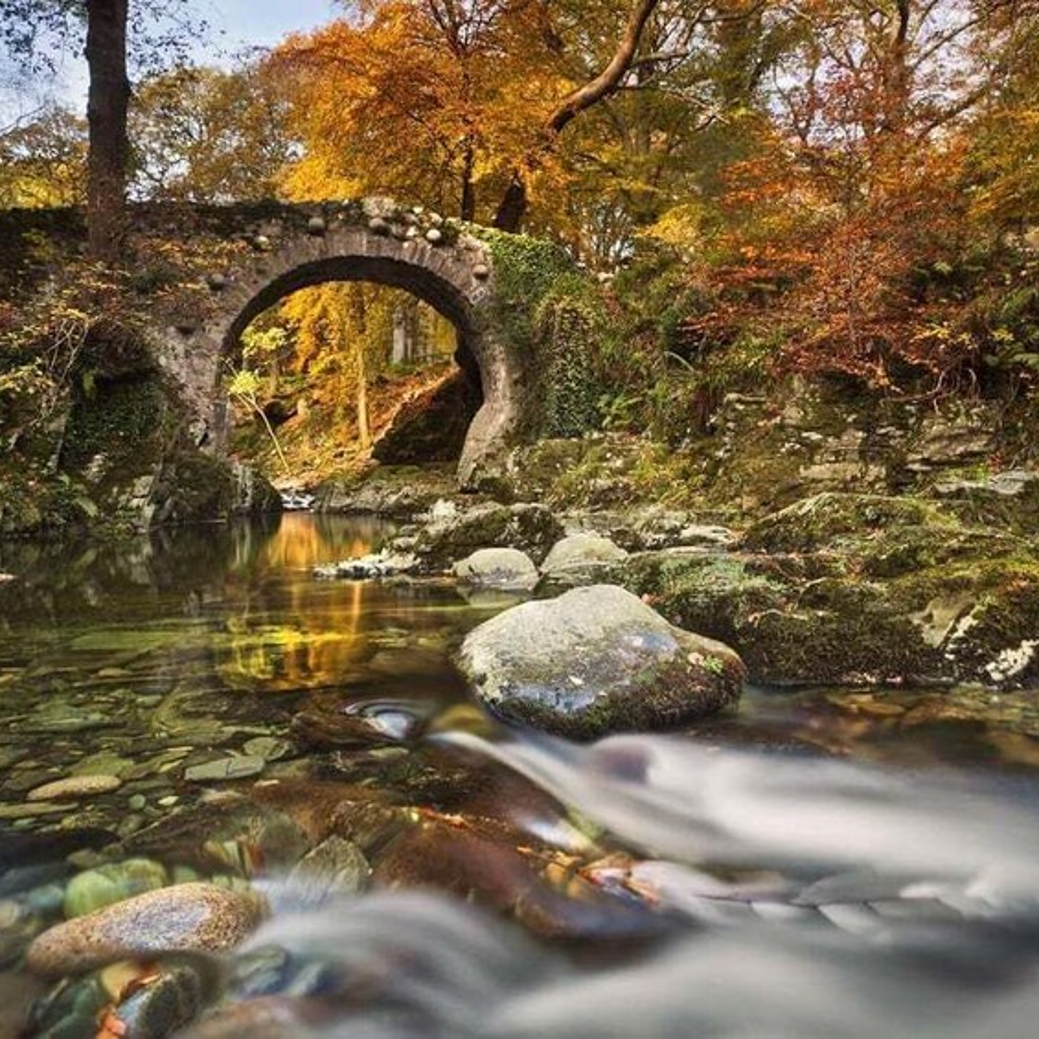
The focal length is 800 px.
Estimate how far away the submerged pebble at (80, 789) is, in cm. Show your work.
Edges: (27, 794), (122, 780)
True size ≈ 31.8 cm
Apparent size = √((122 − 27)² + (794 − 780)²) = 96 px
Distance = focal length × true size / apparent size = 800 × 31.8 / 96 = 265.0 cm
